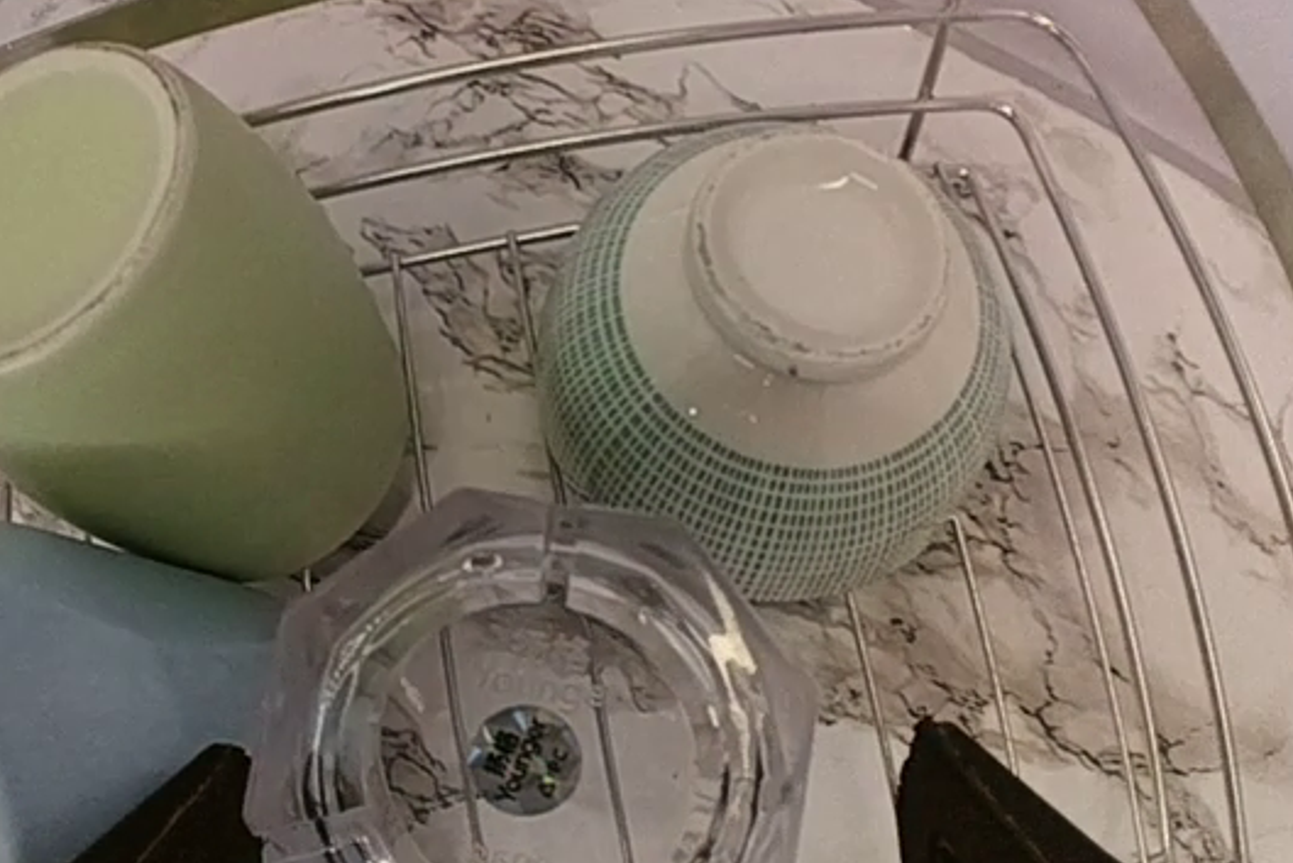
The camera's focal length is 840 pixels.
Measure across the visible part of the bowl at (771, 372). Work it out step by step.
True size ≈ 9.7 cm
Edges: (579, 232), (979, 472)
Size in pixels = √((979 − 579)² + (472 − 232)²) = 466 px
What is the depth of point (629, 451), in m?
0.158
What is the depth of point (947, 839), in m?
0.079
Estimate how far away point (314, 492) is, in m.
0.148
